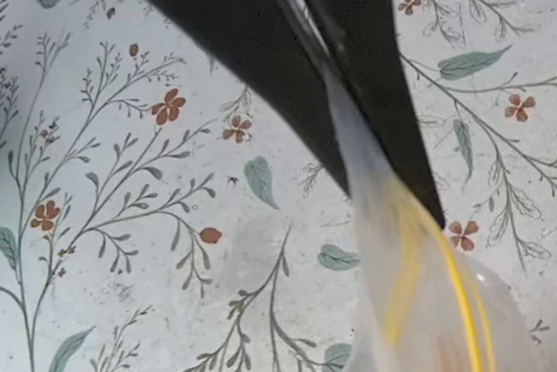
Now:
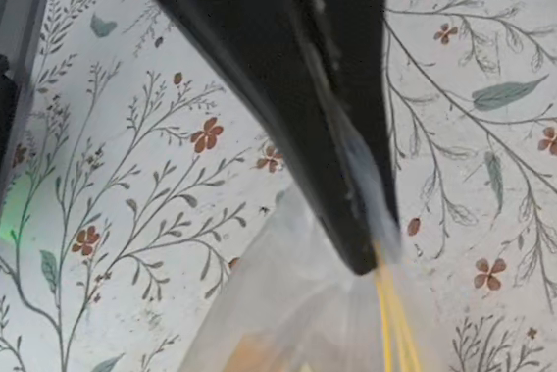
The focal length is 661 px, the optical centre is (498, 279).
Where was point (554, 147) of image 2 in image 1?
[520, 114]
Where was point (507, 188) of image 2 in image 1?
[476, 154]
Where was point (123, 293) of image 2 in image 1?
[89, 267]
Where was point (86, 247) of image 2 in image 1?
[46, 222]
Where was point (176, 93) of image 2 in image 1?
[132, 65]
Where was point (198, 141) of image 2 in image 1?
[160, 113]
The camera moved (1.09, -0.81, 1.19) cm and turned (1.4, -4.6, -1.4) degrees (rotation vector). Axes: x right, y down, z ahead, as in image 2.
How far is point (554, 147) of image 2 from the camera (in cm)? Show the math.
In image 1: (520, 114)
Lens distortion: small, but non-square pixels can throw off triangulation
Depth ~ 27.8 cm
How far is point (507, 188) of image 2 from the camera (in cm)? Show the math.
In image 1: (476, 154)
Lens distortion: small, but non-square pixels can throw off triangulation
Depth ~ 27.5 cm
